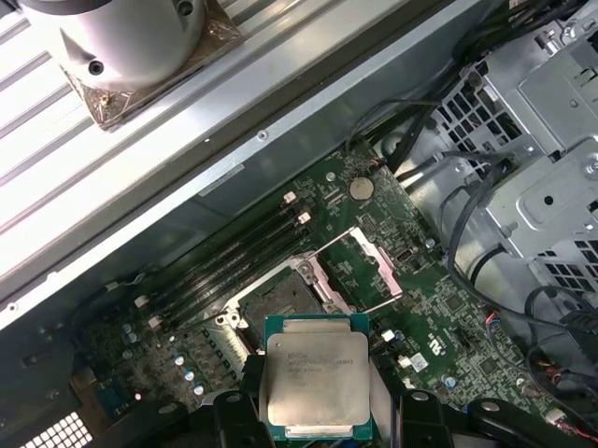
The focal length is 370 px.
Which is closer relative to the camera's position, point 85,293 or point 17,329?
point 17,329

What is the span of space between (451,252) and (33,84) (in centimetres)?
41.6

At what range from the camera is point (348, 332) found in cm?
15.8

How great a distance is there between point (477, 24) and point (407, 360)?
24.5 cm

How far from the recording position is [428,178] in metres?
0.33

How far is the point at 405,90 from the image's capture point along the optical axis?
293 mm

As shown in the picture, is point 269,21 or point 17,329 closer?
point 17,329

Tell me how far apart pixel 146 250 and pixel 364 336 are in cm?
16.8

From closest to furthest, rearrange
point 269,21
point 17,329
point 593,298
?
point 17,329 < point 593,298 < point 269,21

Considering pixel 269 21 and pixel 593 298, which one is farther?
pixel 269 21

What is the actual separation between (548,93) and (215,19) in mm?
282

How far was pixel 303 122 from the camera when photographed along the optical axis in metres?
0.17

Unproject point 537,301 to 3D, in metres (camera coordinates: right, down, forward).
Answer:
(0.210, 0.064, 0.321)

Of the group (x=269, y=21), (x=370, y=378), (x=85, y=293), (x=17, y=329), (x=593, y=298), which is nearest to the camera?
(x=370, y=378)

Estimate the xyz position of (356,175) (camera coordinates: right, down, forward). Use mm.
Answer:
(51, -44, 315)

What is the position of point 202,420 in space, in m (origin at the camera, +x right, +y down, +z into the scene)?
(-0.028, 0.057, 0.108)

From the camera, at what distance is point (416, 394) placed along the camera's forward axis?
0.364 ft

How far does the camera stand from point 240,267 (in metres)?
0.31

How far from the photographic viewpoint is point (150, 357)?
310 millimetres

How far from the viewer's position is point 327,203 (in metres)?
0.32

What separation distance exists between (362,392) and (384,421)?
34 millimetres

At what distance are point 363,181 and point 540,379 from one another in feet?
0.70

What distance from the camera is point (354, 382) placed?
15.4 centimetres
